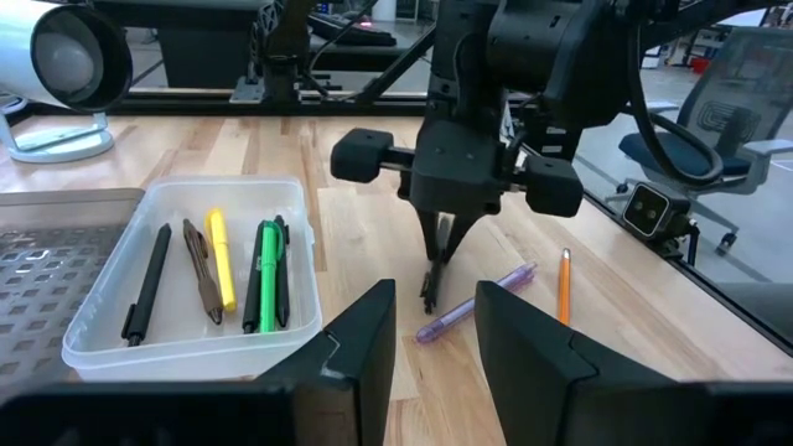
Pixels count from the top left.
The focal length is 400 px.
Prompt: Suppose another picture is butted against this photo's right edge. Is the green pen located at (270, 233) nearer that shared border than the opposite edge?
[A] yes [B] no
Response: B

Prompt: Which is horizontally closer to the right edge of the image, the black pen located at (139, 315) or the orange pencil located at (565, 253)?
[A] the orange pencil [B] the black pen
Response: A

Prompt: To list the green pen located at (270, 233) after the black pen located at (139, 315) when naming things across the image from one edge to the other, which edge, right or left, do you begin at?
[A] left [B] right
Response: A

Prompt: Would telling the robot to swing its gripper leftward in the camera frame send it toward it or away from it, with respect to the yellow highlighter located at (216, 223)?
[A] away from it [B] toward it
Response: B

Prompt: Were the photo printed and hung upside down on a wall, which of the yellow highlighter located at (216, 223) or the black pen located at (139, 315) would be seen nearer the floor?
[A] the yellow highlighter [B] the black pen
Response: A

Prompt: If the purple pen located at (518, 278) gets towed away from the middle of the image, which side goes last, left or right?
[A] left [B] right
Response: A

